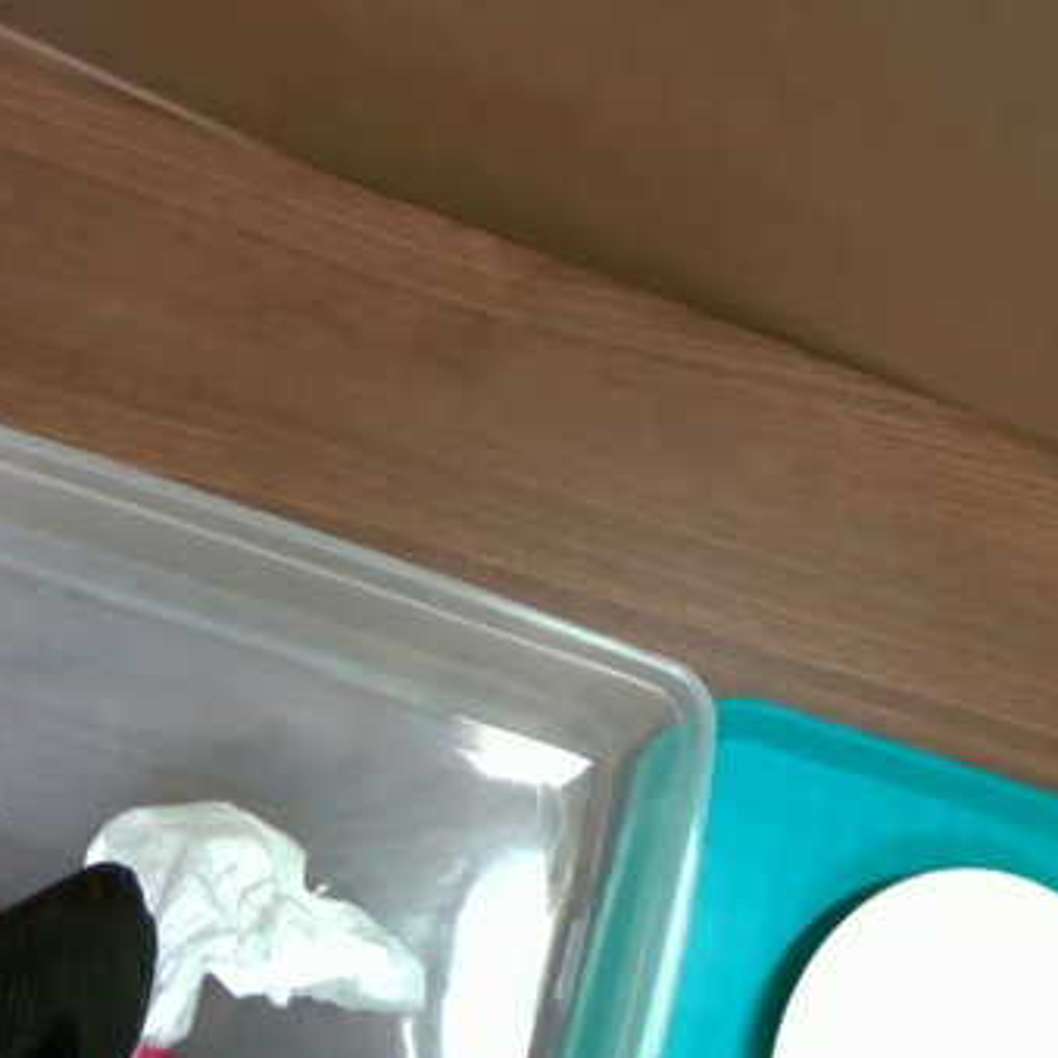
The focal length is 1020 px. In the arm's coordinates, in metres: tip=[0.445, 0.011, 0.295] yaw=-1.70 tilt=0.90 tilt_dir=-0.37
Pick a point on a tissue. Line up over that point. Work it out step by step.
Tissue: pixel (248, 906)
Going straight down, the gripper lands at: (397, 978)
Offset right in the picture ≈ -0.050 m
Offset up in the picture ≈ 0.020 m
Picture right, in the arm's axes = (cos(yaw), sin(yaw)) = (cos(-1.70), sin(-1.70)) = (-0.129, -0.992)
Picture up, in the arm's axes = (-sin(yaw), cos(yaw)) = (0.992, -0.129)
Move = offset right × picture right + offset up × picture up = -0.050 × (-0.129, -0.992) + 0.020 × (0.992, -0.129) = (0.026, 0.047) m
New position = tip + move = (0.445, 0.011) + (0.026, 0.047) = (0.471, 0.058) m
Length of the move = √(0.026² + 0.047²) = 0.054 m
Lined up already (within 0.02 m)? 0.054 ≥ 0.02, so no
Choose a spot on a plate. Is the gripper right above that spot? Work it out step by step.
Plate: pixel (950, 1000)
Going straight down, the gripper lands at: (397, 978)
Offset right in the picture ≈ 0.224 m
Offset up in the picture ≈ -0.005 m
Picture right, in the arm's axes = (cos(yaw), sin(yaw)) = (cos(-1.70), sin(-1.70)) = (-0.129, -0.992)
Picture up, in the arm's axes = (-sin(yaw), cos(yaw)) = (0.992, -0.129)
Move = offset right × picture right + offset up × picture up = 0.224 × (-0.129, -0.992) + (-0.005) × (0.992, -0.129) = (-0.034, -0.222) m
New position = tip + move = (0.445, 0.011) + (-0.034, -0.222) = (0.411, -0.211) m
Length of the move = √((-0.034)² + (-0.222)²) = 0.225 m
Lined up (within 0.02 m)? 0.225 ≥ 0.02, so no
